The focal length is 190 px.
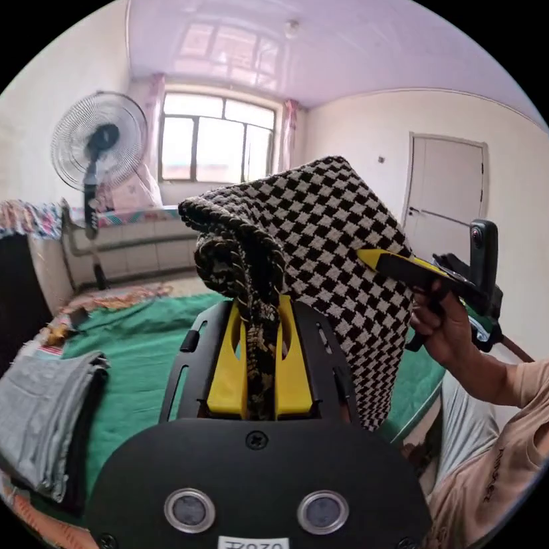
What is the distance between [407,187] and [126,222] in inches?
150.11

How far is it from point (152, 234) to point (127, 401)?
1317 mm

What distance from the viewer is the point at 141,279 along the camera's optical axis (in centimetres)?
133.8

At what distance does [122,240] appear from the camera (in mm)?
1168

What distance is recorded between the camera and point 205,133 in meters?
3.098

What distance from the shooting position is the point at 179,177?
10.420 ft

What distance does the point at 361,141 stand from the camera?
3.015m

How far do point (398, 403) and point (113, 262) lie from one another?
1.914 metres

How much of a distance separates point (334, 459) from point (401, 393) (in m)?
0.637

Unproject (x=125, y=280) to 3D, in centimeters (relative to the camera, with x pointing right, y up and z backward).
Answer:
(-123.8, -1.7, -126.6)

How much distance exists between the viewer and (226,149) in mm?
3479

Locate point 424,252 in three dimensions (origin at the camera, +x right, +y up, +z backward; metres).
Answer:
(2.446, 0.433, -2.519)

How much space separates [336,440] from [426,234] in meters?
3.523

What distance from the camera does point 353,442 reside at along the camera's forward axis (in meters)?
0.040

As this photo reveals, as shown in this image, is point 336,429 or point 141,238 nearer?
point 336,429

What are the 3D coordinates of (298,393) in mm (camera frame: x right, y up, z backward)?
(10, -45, -63)

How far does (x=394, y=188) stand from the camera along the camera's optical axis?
2.771 meters

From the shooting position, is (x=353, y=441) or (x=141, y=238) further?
(x=141, y=238)

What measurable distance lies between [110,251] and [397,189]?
399.7cm

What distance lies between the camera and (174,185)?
312.5 centimetres
